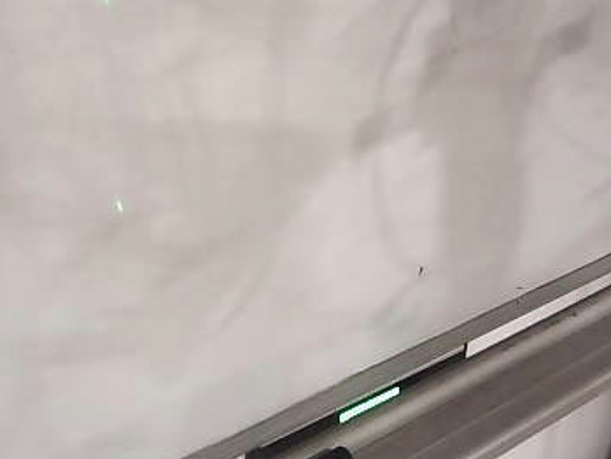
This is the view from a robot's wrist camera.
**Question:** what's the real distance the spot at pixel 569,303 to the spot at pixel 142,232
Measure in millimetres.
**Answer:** 391 millimetres

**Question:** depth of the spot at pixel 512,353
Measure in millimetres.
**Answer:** 579 millimetres

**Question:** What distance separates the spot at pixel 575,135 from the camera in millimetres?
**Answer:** 531 millimetres

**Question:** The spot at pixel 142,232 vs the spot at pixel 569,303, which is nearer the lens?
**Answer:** the spot at pixel 142,232

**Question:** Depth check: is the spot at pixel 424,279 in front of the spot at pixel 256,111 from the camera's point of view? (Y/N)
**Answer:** N

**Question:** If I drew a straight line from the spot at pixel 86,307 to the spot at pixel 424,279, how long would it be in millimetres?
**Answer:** 229 millimetres

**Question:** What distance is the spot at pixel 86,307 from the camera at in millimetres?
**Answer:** 343 millimetres

